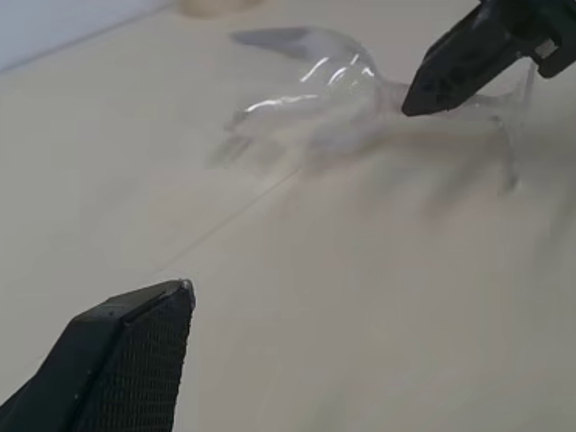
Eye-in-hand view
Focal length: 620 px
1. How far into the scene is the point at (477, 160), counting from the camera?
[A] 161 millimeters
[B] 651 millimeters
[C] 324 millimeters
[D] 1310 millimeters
C
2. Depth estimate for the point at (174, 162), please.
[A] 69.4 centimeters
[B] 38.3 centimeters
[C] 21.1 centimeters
B
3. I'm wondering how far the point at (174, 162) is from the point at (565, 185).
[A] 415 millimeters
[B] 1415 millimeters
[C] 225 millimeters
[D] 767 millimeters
C
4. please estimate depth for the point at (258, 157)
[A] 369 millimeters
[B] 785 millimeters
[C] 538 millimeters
A
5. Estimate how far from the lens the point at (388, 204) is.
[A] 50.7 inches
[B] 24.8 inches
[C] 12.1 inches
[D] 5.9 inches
C
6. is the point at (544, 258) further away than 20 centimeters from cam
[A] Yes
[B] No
A
